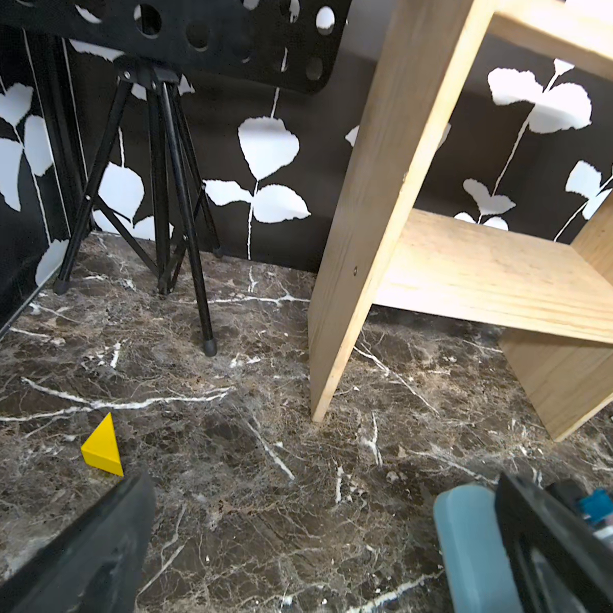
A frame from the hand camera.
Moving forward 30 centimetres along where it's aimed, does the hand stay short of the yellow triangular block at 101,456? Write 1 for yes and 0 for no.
0
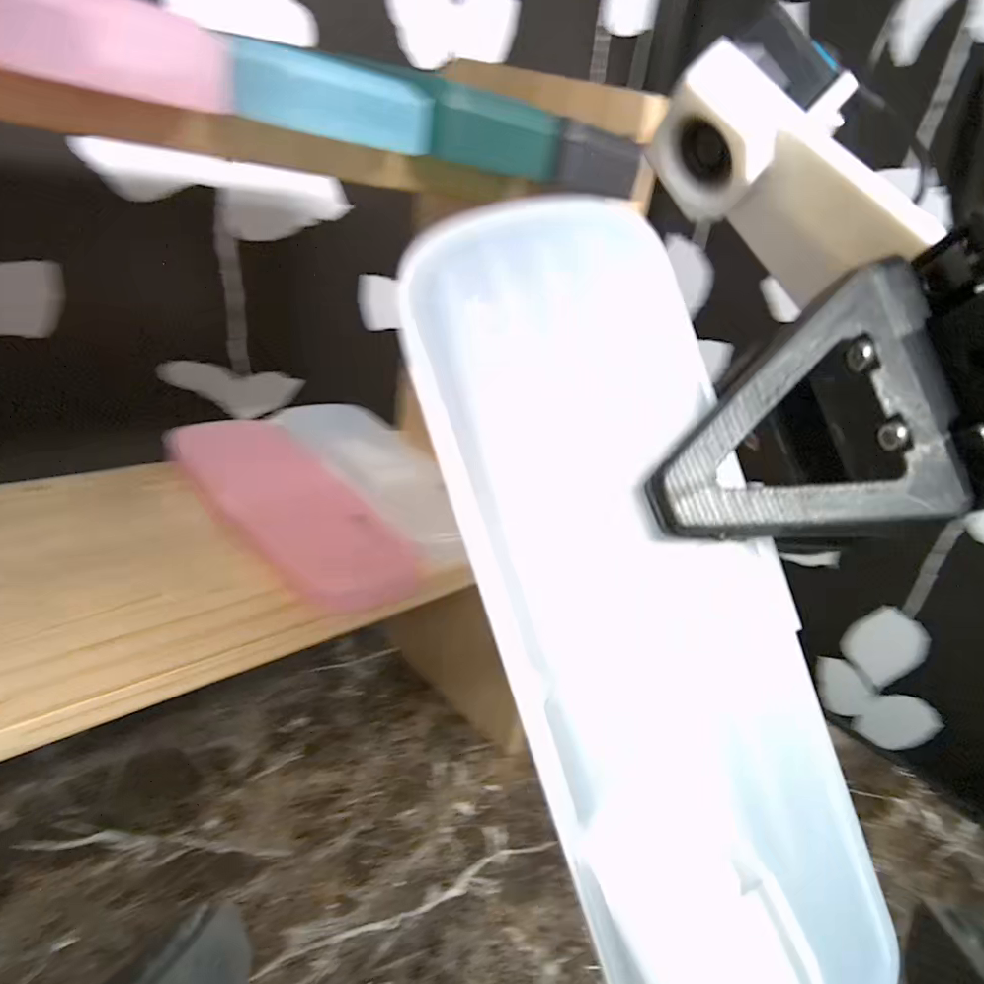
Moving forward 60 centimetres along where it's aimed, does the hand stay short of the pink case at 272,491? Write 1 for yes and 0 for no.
0
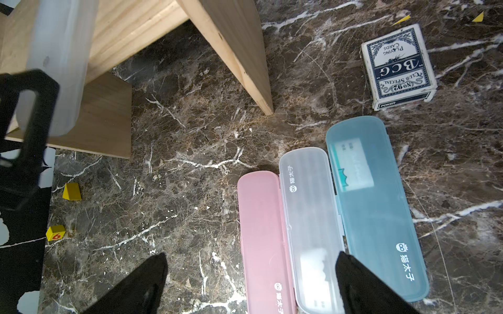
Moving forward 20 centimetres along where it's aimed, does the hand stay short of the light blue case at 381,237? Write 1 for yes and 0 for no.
0
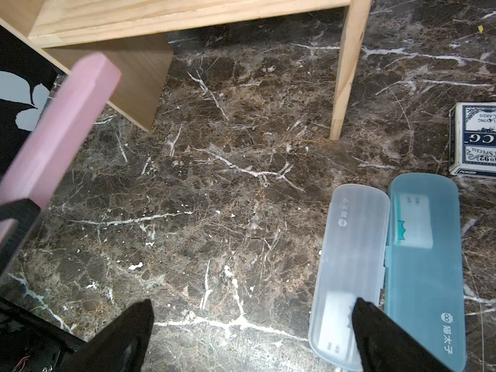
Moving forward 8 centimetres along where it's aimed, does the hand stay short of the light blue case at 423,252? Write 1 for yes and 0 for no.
1
